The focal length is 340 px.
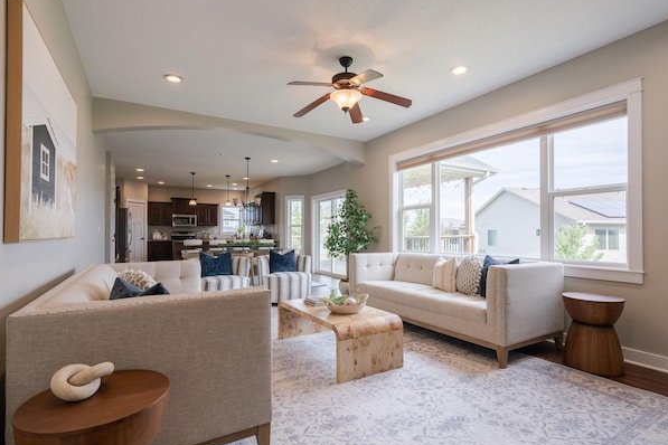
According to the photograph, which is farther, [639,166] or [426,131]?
[426,131]

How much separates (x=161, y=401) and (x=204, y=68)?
3064 millimetres

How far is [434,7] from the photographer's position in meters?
2.39

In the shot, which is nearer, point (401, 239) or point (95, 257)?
point (95, 257)

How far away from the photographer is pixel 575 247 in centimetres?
326

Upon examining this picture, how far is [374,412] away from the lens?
2.09 m

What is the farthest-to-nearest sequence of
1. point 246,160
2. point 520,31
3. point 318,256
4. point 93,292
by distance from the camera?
point 318,256
point 246,160
point 520,31
point 93,292

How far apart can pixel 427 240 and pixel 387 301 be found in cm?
137

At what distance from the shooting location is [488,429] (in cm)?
190

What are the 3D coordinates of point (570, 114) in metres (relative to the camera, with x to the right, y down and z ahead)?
(2.26, -1.03, 3.25)

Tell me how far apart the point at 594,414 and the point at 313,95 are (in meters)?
3.71

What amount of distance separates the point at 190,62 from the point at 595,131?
3819 millimetres

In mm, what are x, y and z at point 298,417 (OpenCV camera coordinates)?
(-217, 1179, 2025)

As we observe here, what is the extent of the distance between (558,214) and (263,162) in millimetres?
5865

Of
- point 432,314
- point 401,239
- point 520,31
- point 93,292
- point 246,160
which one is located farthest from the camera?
point 246,160

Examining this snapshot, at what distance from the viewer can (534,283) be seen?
9.65ft

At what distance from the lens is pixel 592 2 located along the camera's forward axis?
238 cm

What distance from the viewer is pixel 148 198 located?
35.2ft

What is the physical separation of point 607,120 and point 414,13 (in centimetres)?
201

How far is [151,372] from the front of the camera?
128 centimetres

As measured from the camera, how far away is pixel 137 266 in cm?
312

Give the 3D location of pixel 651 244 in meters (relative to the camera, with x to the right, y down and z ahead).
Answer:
(2.53, 0.17, 2.70)

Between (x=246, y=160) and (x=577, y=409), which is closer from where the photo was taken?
(x=577, y=409)
